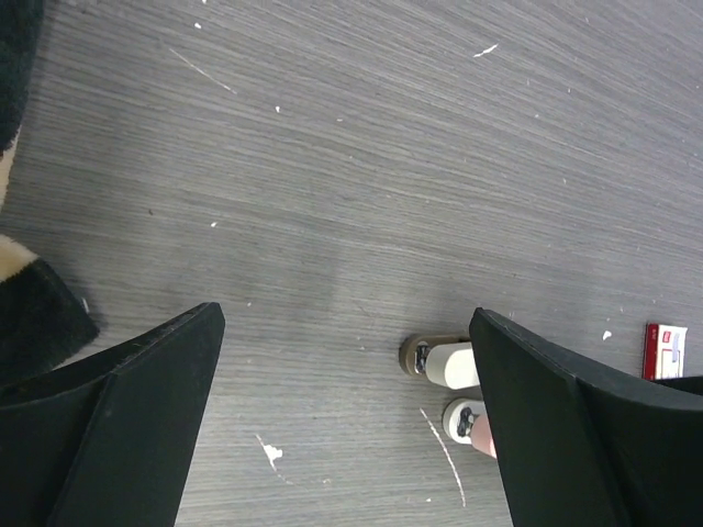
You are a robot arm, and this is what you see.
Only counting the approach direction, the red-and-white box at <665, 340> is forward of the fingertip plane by 9.9 cm.
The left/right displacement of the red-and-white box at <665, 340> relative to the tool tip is 26.8 cm to the right.
